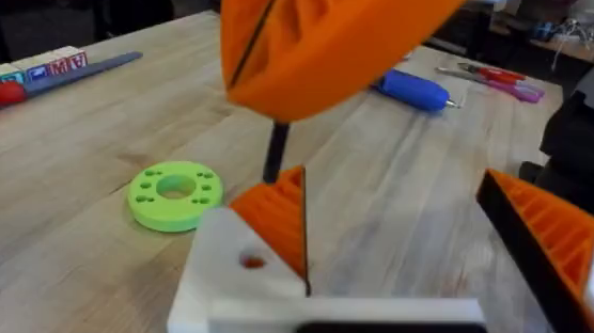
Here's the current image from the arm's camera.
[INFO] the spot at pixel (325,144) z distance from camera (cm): 51.8
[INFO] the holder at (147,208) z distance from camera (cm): 36.0
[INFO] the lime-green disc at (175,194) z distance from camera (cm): 40.3
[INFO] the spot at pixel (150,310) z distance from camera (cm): 30.2
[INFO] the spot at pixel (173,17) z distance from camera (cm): 259.9
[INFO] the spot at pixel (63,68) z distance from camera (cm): 55.8
